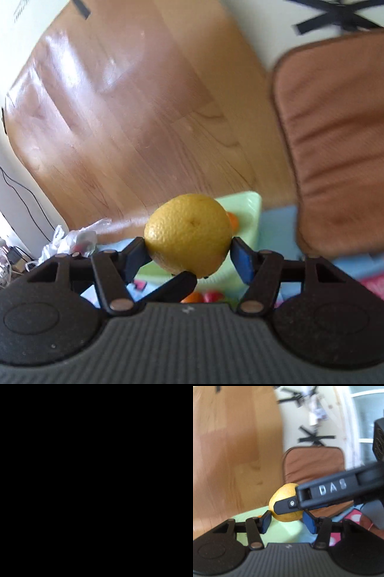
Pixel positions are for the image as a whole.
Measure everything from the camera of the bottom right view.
Q: Quick one: depth of the green tray at column 280, row 531? Use a full sentence.
A: In camera coordinates, the green tray at column 280, row 531 has a depth of 26.9 centimetres.
Q: Between the point at column 279, row 427 and the point at column 209, row 473, which is further from where the shot was taken? Use a full sentence.
A: For the point at column 209, row 473 versus the point at column 279, row 427, the deeper object is the point at column 279, row 427.
Q: Is the point at column 248, row 467 more in the foreground than the point at column 234, row 445?
A: no
Q: How far is the point at column 297, row 478 from me, looking through this camera? Use a full sentence.
A: Along the camera's viewing axis, the point at column 297, row 478 is 40.3 centimetres out.
